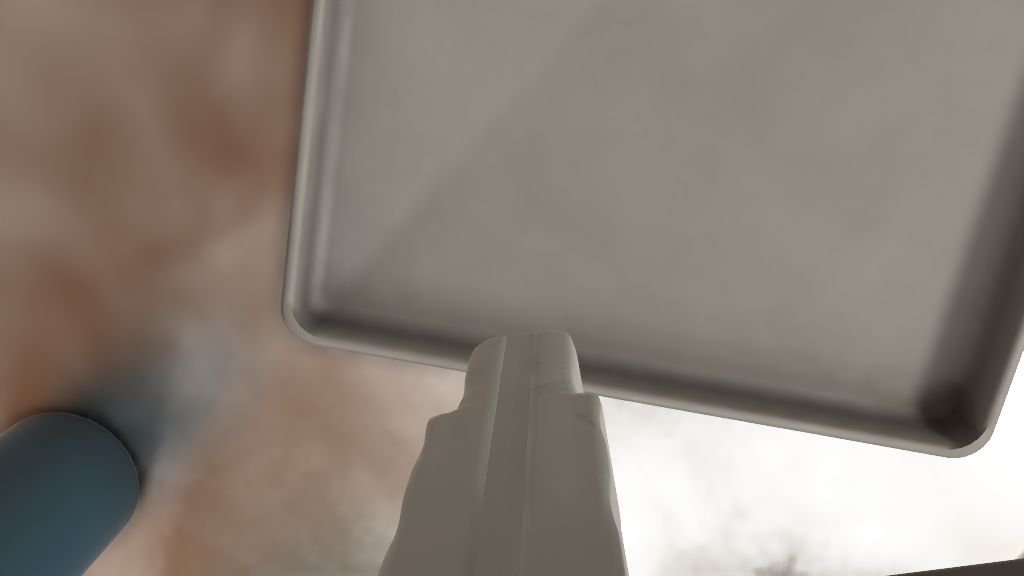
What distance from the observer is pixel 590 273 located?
36.4 centimetres

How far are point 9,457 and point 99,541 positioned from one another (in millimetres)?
52

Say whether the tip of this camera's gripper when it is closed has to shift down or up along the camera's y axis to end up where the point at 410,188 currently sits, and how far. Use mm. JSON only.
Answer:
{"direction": "up", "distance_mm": 63}

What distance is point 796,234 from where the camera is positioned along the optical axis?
14.02 inches

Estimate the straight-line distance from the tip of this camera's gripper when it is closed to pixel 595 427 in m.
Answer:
0.054

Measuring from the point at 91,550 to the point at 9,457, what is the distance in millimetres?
52

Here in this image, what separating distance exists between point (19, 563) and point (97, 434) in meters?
0.082

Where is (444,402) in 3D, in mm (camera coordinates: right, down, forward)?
(-31, 52, 390)

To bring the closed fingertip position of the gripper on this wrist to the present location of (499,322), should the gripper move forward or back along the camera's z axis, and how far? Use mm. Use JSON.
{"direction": "forward", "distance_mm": 188}

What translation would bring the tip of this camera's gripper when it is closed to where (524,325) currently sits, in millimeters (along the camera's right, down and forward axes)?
(1, -5, 188)

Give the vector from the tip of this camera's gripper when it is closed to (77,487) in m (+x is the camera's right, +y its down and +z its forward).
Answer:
(-0.187, 0.063, 0.177)

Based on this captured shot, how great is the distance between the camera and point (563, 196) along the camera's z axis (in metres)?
0.356

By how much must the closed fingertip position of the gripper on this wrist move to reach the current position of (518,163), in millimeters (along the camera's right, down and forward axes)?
(-1, -72, 168)

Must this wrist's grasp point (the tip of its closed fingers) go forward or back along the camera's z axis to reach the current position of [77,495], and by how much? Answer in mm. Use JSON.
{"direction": "forward", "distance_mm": 174}

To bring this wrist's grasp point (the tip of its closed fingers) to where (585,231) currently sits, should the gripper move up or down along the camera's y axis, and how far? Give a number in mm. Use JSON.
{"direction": "up", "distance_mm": 45}

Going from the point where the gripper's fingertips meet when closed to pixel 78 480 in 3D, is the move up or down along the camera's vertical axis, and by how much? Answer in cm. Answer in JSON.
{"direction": "down", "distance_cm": 6.1}

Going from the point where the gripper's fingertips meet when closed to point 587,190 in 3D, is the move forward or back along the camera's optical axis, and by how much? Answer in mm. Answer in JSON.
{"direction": "forward", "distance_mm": 170}

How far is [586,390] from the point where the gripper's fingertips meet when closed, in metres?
0.175

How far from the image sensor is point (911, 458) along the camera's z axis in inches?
15.28

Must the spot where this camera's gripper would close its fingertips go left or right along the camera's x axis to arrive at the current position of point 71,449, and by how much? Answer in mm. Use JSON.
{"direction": "left", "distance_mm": 196}
